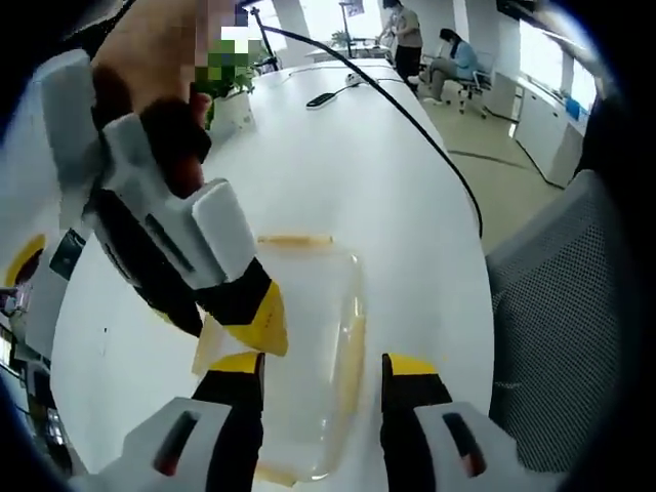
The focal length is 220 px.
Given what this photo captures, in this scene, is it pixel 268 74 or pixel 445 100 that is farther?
pixel 445 100

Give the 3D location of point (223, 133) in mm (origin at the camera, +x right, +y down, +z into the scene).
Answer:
(-281, -331, 487)

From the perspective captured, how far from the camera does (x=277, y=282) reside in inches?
9.36

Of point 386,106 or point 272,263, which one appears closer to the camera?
point 272,263

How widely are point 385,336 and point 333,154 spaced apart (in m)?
0.30

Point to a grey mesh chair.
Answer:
[559, 338]

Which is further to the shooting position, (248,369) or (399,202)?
(399,202)

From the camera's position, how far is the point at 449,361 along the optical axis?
162 mm

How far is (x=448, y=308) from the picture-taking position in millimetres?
190

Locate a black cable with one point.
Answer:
[410,113]

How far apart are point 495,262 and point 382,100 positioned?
520 millimetres

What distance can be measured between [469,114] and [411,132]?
298.4cm

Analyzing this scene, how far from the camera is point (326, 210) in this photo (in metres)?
0.28

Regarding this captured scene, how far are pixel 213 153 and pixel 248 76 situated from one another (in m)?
0.25

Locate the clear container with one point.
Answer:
(297,359)

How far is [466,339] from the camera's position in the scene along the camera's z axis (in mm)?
168

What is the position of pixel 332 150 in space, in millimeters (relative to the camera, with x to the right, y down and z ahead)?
(13, -186, 360)

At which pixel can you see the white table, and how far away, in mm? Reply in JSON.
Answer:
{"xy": [338, 164], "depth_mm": 333}

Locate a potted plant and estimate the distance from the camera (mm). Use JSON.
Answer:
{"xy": [228, 97], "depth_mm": 408}

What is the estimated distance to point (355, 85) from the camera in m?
0.59

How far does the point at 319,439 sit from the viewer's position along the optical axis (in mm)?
143

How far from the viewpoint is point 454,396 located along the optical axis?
143 millimetres

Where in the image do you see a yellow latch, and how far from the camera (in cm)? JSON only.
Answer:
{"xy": [294, 241], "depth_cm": 26.3}
